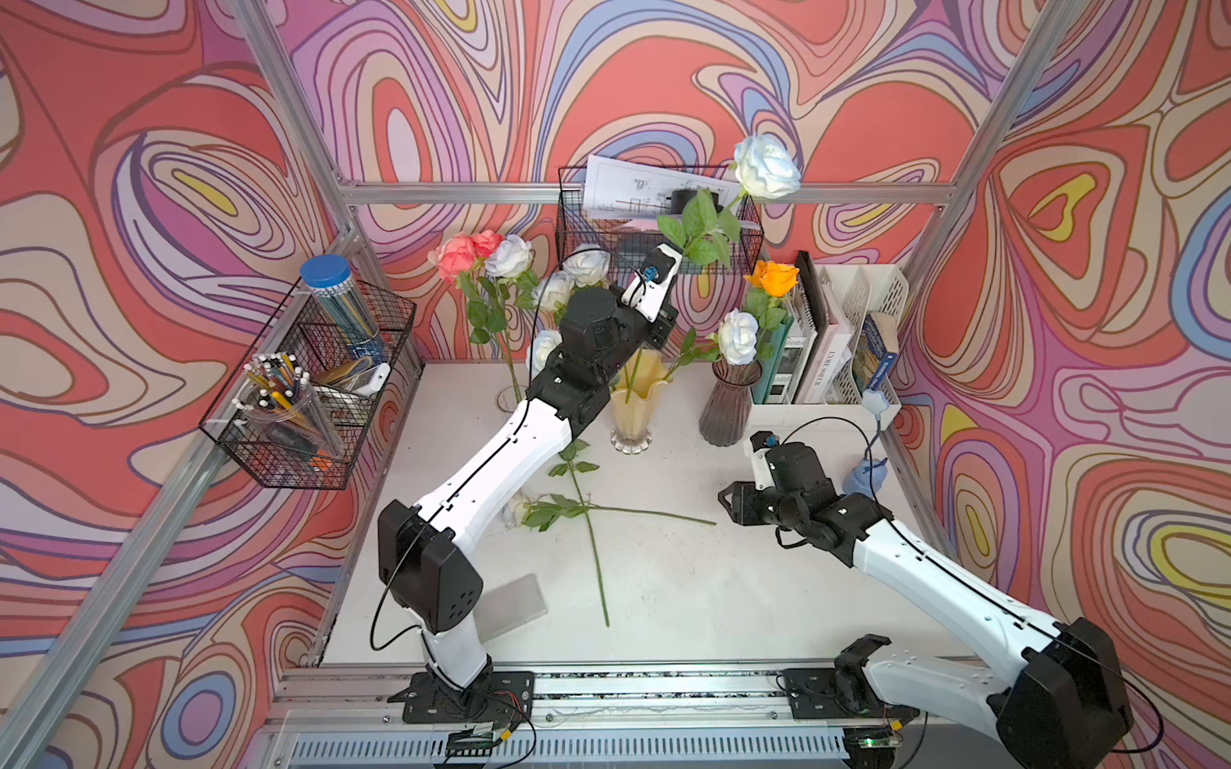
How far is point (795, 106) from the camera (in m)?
0.825
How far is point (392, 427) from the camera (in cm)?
114.7
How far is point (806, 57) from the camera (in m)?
0.774
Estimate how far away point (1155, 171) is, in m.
0.586
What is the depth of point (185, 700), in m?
0.602
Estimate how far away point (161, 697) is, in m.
0.568
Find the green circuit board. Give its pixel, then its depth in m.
(468, 742), 0.734 m
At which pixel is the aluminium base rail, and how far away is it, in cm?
(581, 717), 73.2 cm
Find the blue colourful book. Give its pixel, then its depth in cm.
(875, 357), 101.7 cm
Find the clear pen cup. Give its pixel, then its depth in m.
(279, 402), 0.588 m
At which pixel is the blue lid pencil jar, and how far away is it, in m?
(329, 279), 0.706 m
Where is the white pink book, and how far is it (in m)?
(838, 341), 0.924 m
